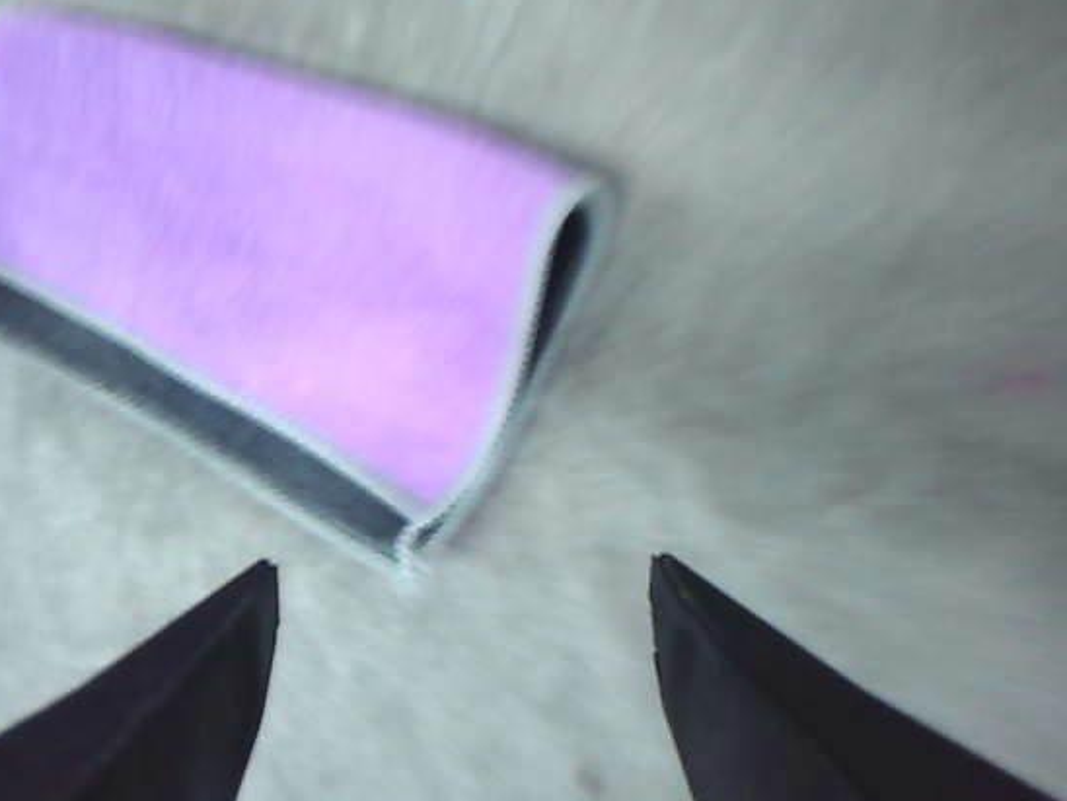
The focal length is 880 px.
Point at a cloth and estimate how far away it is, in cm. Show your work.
Pixel: (259, 273)
Endpoints: (176, 429), (315, 76)
Size in pixels = sqrt((315 - 176)^2 + (429 - 76)^2) = 379 px
Real size ≈ 11.8 cm
Depth = focal length * real size / size in pixels = 880 * 11.8 / 379 = 27.4 cm
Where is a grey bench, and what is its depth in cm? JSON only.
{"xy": [814, 207], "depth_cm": 20.5}
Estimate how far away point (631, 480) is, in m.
0.218
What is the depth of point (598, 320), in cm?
22.7
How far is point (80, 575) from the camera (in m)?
0.300
